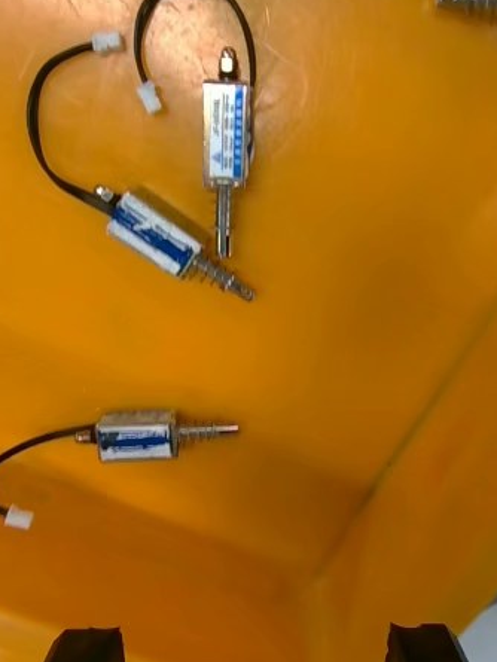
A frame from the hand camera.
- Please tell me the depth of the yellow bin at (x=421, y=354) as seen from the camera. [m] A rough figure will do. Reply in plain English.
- The depth of the yellow bin at (x=421, y=354) is 0.22 meters.
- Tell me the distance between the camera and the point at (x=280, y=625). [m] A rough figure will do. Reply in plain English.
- The z-distance from the camera to the point at (x=280, y=625) is 0.23 meters.
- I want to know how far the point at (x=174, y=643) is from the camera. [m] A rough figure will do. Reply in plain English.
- The point at (x=174, y=643) lies at roughly 0.20 meters from the camera.
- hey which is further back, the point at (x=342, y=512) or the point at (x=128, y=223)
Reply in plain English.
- Ranking the point at (x=342, y=512) and the point at (x=128, y=223) by depth, the farther comes out as the point at (x=342, y=512).
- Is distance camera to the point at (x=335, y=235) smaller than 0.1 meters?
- No
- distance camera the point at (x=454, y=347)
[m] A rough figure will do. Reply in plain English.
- From the lens, the point at (x=454, y=347) is about 0.22 meters away.
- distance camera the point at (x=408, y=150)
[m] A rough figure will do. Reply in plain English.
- Relative to the camera, the point at (x=408, y=150) sits at a depth of 0.20 meters.
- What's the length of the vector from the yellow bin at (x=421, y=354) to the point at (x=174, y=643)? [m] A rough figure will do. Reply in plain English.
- The Euclidean distance from the yellow bin at (x=421, y=354) to the point at (x=174, y=643) measures 0.14 meters.
